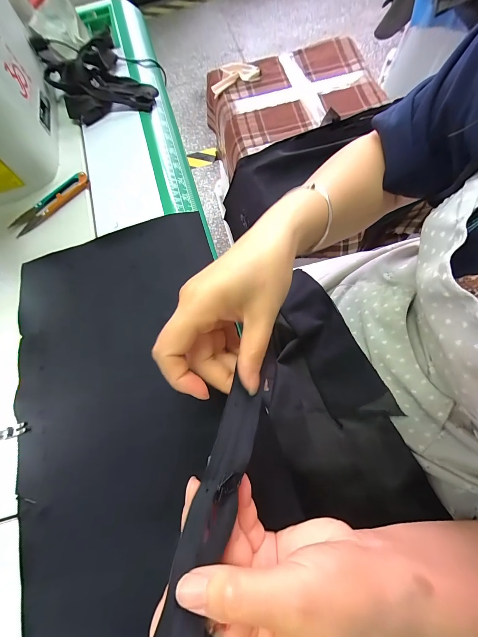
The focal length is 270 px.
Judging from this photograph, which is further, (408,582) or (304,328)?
(304,328)

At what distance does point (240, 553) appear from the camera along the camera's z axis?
0.517ft

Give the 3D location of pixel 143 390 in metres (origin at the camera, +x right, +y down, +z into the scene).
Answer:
(-0.083, 0.063, 0.234)

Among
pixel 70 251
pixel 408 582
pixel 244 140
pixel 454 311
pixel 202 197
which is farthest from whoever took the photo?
pixel 202 197

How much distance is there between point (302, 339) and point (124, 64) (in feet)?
1.484

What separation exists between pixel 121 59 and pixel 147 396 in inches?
18.03

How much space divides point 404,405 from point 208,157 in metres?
1.306

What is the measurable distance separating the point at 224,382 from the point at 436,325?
7.07 inches

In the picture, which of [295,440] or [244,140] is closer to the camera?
[295,440]

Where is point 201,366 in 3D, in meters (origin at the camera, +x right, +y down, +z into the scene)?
(-0.026, 0.034, 0.188)

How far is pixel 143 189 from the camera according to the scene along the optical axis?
15.24 inches

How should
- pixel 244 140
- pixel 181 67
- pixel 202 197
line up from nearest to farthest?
pixel 244 140, pixel 202 197, pixel 181 67

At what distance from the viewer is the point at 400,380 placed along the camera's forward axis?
11.47 inches

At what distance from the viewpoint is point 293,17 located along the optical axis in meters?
1.375

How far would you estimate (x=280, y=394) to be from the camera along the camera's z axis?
34.6 centimetres

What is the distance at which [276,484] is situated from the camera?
0.934 ft

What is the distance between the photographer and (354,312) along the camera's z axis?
354 millimetres

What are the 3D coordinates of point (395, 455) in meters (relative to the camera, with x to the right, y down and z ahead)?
(0.168, 0.146, 0.289)

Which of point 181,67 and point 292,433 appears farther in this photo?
point 181,67

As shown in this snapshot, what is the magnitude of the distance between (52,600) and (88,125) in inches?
18.65

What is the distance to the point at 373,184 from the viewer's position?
0.255m

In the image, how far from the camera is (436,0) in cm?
81.1

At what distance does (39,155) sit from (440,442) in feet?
1.776
